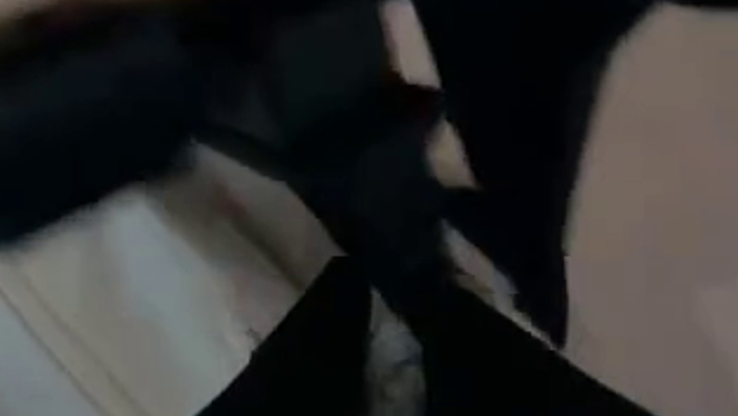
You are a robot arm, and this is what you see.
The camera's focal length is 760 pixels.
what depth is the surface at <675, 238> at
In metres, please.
Approximately 0.302 metres
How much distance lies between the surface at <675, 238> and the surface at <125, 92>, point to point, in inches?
Approximately 10.2 inches
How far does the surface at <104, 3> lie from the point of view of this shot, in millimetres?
Approximately 89 millimetres
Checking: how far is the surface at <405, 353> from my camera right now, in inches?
Approximately 3.5 inches
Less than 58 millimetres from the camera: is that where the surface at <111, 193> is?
No
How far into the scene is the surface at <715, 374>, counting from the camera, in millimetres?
Approximately 289 millimetres
